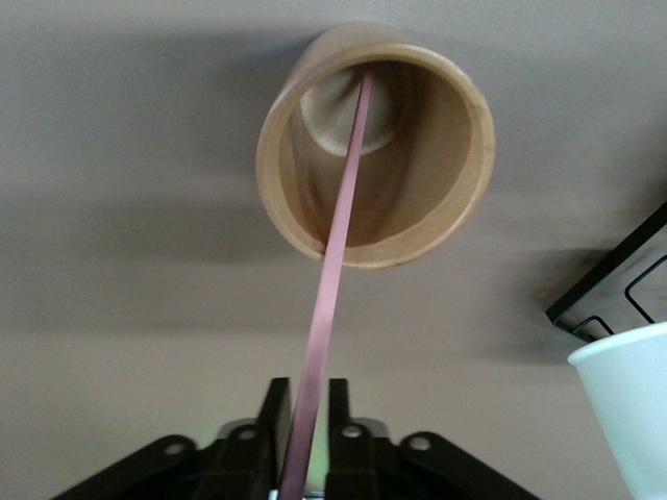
Q: Which would the camera see as farther away: the holder seen at x=375, y=146 or the chopstick seen at x=340, y=229? Answer in a sentence.
A: In terms of distance to the camera, between the holder seen at x=375, y=146 and the chopstick seen at x=340, y=229 the larger belongs to the holder.
Q: Which would the camera see as farther away: pixel x=587, y=215 or pixel x=275, y=191? Answer in a sentence.
A: In terms of distance to the camera, between pixel x=587, y=215 and pixel x=275, y=191 the larger belongs to pixel x=587, y=215.
Q: Which would the camera see as farther away: pixel x=198, y=331 or pixel x=302, y=117? Answer in a sentence.
A: In terms of distance to the camera, between pixel x=198, y=331 and pixel x=302, y=117 the larger belongs to pixel x=198, y=331.
Q: Which would the camera see as farther away: pixel x=452, y=311 or pixel x=576, y=464? Answer in a sentence.
A: In terms of distance to the camera, between pixel x=452, y=311 and pixel x=576, y=464 the larger belongs to pixel x=576, y=464.
Q: What's the depth of pixel x=51, y=51 in this frame? Answer in a sentence.
A: From the lens, pixel x=51, y=51 is about 8.9 in away.
